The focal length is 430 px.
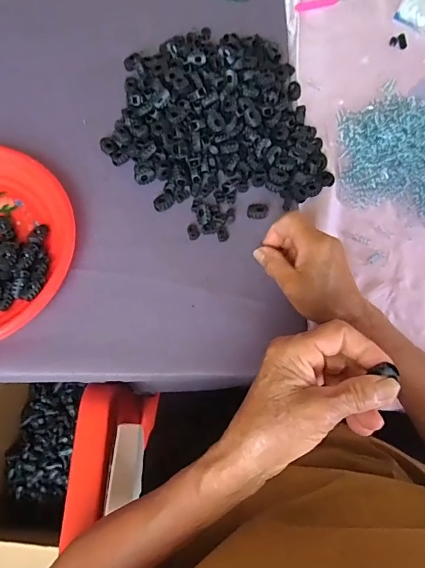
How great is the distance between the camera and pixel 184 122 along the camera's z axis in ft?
1.594

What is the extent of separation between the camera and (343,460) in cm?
35.5

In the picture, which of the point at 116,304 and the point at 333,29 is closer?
the point at 116,304

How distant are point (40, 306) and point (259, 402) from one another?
0.262 m

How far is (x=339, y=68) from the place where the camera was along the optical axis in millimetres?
575

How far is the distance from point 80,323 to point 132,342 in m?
0.053

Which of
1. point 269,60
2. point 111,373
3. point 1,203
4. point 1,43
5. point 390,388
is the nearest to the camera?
point 390,388

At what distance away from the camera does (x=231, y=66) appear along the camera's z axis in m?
0.536

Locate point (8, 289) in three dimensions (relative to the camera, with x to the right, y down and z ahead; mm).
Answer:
(-201, 7, 422)

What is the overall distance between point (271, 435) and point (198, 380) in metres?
0.184

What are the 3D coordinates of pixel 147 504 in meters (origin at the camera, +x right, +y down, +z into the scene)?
(-0.044, 0.149, 0.274)

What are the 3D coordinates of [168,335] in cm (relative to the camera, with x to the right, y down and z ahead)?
(-4.4, 5.3, 42.5)

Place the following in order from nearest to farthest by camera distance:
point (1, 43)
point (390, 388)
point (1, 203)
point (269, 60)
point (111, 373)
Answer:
point (390, 388), point (111, 373), point (1, 203), point (269, 60), point (1, 43)

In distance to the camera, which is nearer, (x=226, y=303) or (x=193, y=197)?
(x=226, y=303)

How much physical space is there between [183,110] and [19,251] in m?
0.231

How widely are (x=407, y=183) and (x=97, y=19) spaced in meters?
0.445

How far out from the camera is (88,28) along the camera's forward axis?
59.5 cm

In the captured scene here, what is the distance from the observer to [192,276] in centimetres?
44.9

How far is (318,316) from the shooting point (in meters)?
0.382

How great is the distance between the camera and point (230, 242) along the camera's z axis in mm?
463

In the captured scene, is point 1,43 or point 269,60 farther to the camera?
point 1,43

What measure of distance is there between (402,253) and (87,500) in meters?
0.412

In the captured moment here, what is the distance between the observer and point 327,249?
1.238 ft
